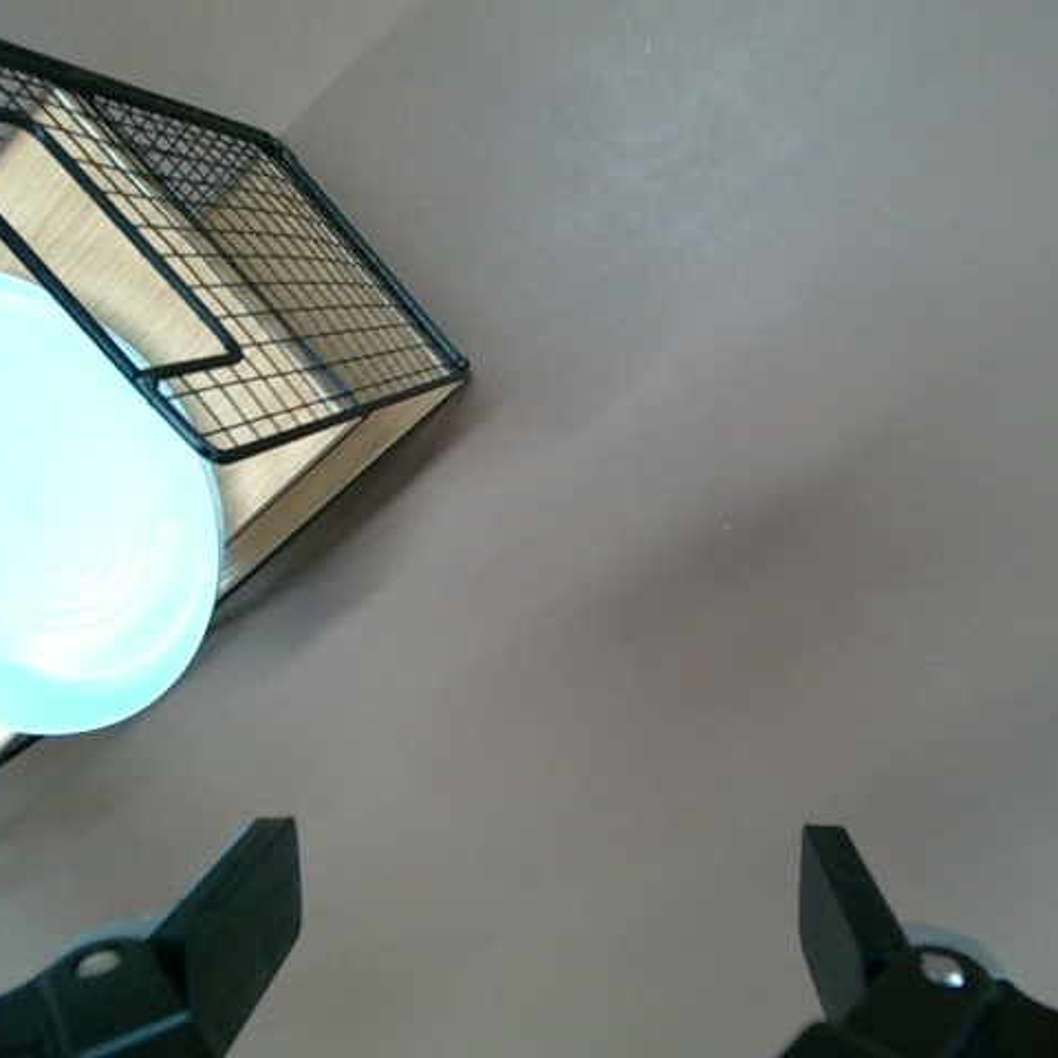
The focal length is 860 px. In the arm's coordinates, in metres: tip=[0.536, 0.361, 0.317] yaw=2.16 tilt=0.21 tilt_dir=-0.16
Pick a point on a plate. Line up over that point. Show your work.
Plate: pixel (62, 516)
Going straight down, the gripper lands at: (669, 487)
Offset right in the image ≈ -0.227 m
Offset up in the image ≈ 0.022 m, after correcting for the viewing angle (in raw pixels, the point is below the landing spot)
Image right, in the arm's axes = (cos(yaw), sin(yaw)) = (cos(2.16), sin(2.16)) = (-0.556, 0.831)
Image up, in the arm's axes = (-sin(yaw), cos(yaw)) = (-0.831, -0.556)
Move = offset right × image right + offset up × image up = -0.227 × (-0.556, 0.831) + 0.022 × (-0.831, -0.556) = (0.108, -0.201) m
Goal = tip + move = (0.536, 0.361) + (0.108, -0.201) = (0.644, 0.160) m
Distance to move = √(0.108² + (-0.201)²) = 0.228 m
Lined up before the move (within 0.02 m)? 0.228 ≥ 0.02, so no
